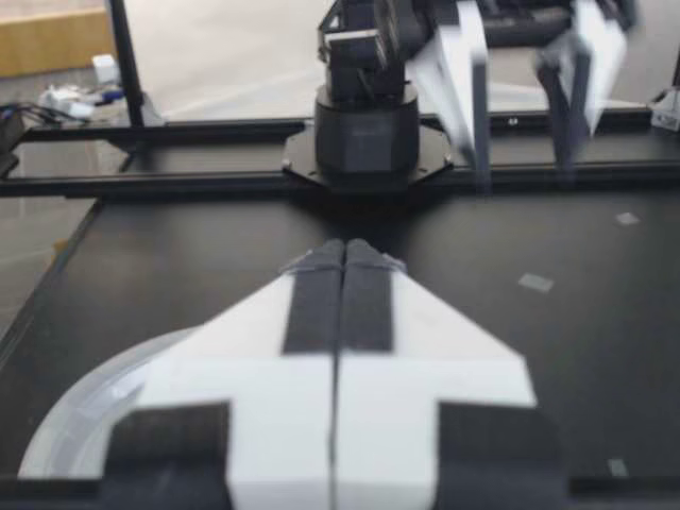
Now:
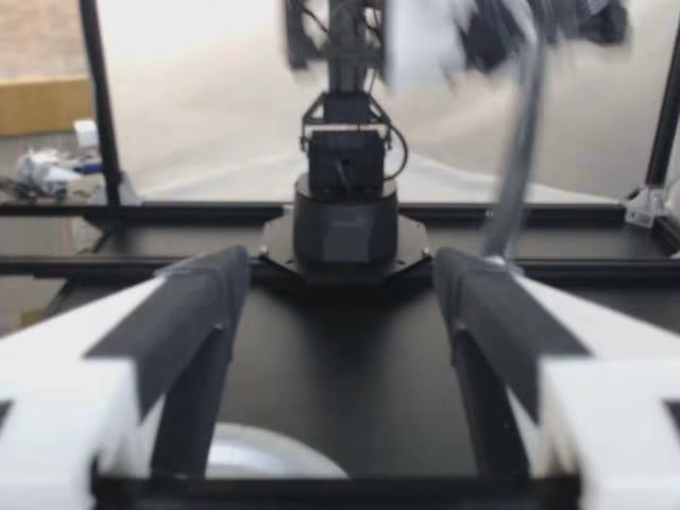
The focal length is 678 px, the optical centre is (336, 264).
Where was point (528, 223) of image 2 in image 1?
[551, 130]
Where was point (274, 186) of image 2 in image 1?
[294, 103]
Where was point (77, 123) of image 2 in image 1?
[95, 59]
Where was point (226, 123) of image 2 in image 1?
[245, 41]
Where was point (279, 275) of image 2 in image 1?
[303, 187]
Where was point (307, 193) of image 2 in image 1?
[328, 104]
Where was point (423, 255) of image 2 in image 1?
[445, 163]
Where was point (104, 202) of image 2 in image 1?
[128, 123]
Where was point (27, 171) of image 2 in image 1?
[49, 105]
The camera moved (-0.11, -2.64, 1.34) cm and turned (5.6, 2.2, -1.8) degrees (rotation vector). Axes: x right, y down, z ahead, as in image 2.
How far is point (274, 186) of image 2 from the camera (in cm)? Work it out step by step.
In image 1: (294, 103)
Lens distortion: small
Without the rotation = (294, 103) rotated by (-5.6, -2.2, 1.8) degrees = (273, 170)
Shift in y = 170 − 186 = -16 px
Pixels from centre = 170 − 264 = -94 px
Depth = (focal length × move down − pixels from centre × move ahead) / shift = (678 × (-2.64) − (-94) × 1.34) / (-16) = (-1789.92 − (-125.96)) / (-16) = -1663.96 / (-16) = 104.0 cm
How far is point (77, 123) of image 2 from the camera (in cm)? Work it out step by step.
In image 1: (95, 59)
Lens distortion: small
Without the rotation = (95, 59) rotated by (-5.6, -2.2, 1.8) degrees = (77, 119)
Shift in y = 119 − 123 = -4 px, too small to triangulate
Estimated depth ≈ 364.5 cm
